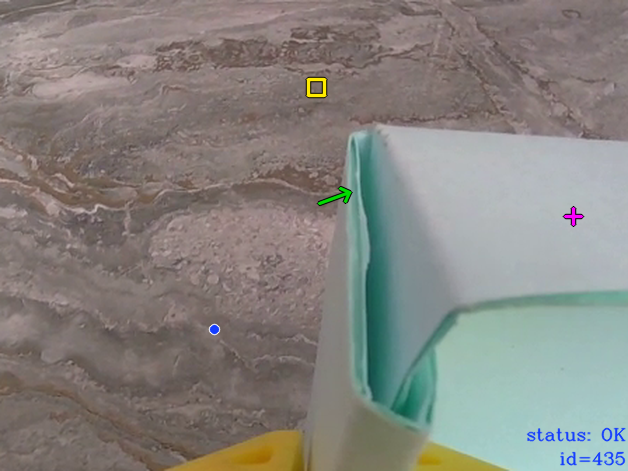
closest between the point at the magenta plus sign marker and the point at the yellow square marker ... The point at the magenta plus sign marker.
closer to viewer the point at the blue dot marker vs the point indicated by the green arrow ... The point indicated by the green arrow.
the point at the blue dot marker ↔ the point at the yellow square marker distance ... 139 mm.
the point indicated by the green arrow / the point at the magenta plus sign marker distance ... 29 mm.
